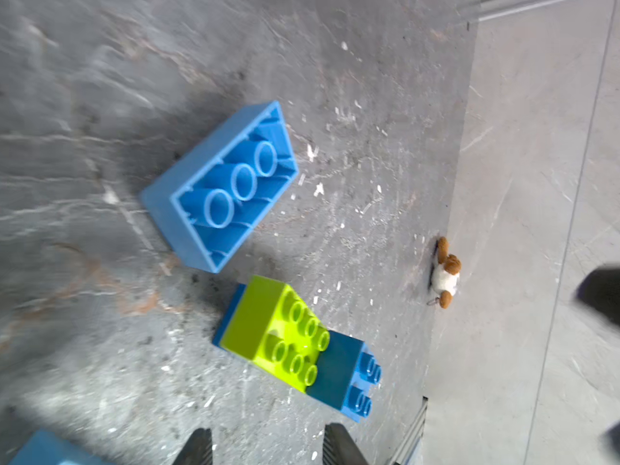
Looking through the back of a transparency of this image, is the chunky blue plastic brick located at <213, 196> on the left or right of the small blue brick located at <347, 365>?
Answer: right
Suppose someone rolled the small blue brick located at <347, 365> directly at the chunky blue plastic brick located at <213, 196>. Would it head toward the right or left of the photo?
Answer: left
